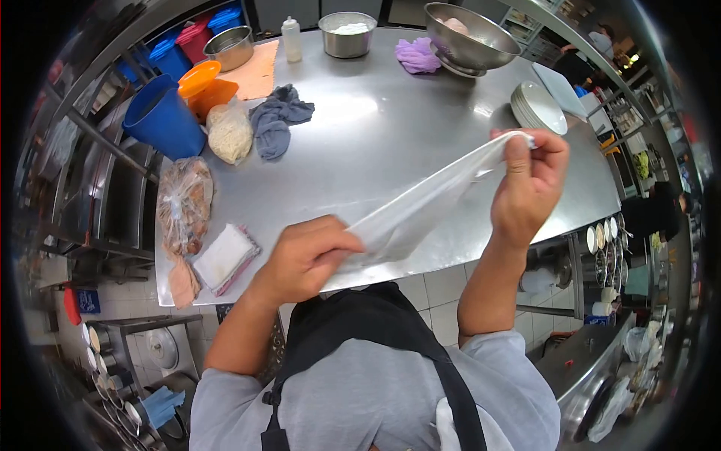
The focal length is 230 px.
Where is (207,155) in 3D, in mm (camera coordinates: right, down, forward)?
(-479, -227, 553)

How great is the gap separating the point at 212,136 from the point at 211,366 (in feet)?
1.806

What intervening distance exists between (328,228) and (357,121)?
495 millimetres

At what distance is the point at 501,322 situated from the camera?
0.279 m

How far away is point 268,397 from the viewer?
18.9 cm

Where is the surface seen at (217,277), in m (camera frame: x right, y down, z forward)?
(-0.335, 0.104, 0.436)

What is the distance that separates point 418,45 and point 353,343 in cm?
99.2

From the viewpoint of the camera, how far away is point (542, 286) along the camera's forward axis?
102.1 centimetres

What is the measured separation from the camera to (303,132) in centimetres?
58.6

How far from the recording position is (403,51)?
2.150ft

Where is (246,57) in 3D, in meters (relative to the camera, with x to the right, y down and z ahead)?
(-0.451, -0.648, 0.596)

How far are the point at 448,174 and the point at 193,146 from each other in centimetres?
66.5

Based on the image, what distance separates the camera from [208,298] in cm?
45.4

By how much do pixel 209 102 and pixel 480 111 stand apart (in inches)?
35.27

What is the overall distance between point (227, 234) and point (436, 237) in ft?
1.659

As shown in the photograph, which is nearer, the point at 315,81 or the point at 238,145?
the point at 238,145

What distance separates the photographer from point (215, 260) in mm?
443

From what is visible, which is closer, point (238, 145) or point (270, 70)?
point (238, 145)

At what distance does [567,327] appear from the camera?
1501mm

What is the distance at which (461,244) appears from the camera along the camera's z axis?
0.562m
